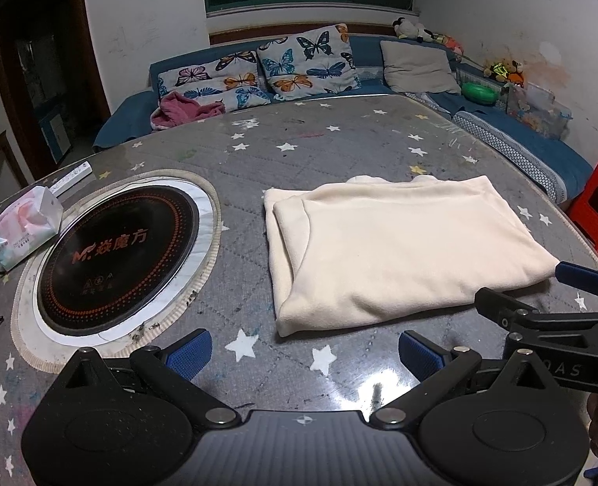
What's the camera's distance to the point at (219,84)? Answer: 1.475 meters
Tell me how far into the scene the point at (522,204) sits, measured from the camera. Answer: 0.305 meters
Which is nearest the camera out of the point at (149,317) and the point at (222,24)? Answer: The point at (149,317)
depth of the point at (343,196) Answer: 0.280 meters
